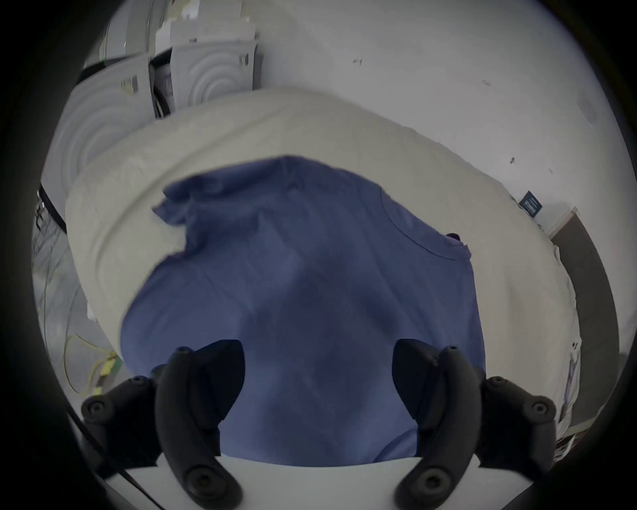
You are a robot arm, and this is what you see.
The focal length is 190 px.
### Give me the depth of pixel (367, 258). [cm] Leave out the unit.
19.2

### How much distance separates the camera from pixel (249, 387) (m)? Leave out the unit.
0.118

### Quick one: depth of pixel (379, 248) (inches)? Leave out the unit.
7.9

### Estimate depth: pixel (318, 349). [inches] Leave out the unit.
5.7

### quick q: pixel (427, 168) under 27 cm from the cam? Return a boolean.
False

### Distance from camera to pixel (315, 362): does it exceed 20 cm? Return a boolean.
False

